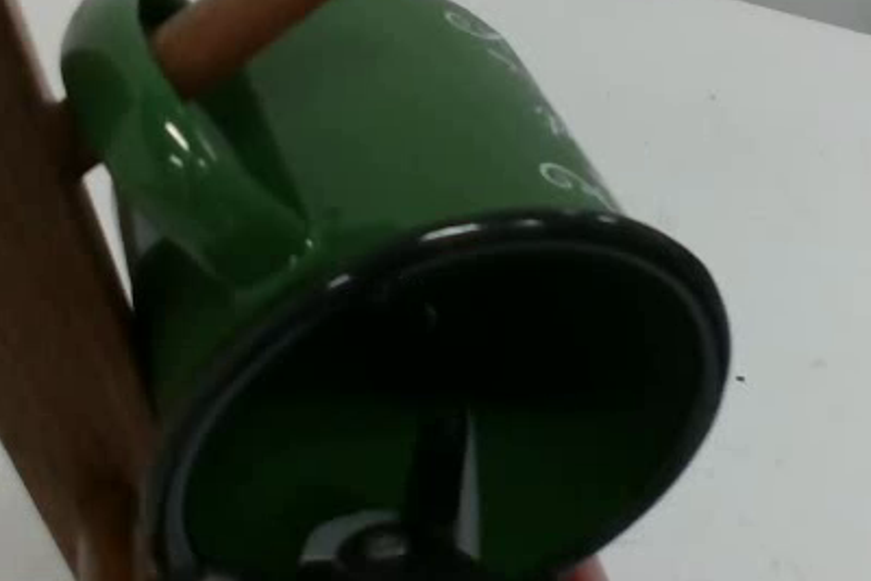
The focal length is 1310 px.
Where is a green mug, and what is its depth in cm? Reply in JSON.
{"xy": [373, 233], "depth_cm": 16.6}
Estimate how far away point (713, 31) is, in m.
0.59
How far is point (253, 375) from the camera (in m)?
0.17
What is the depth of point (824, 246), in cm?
51.3
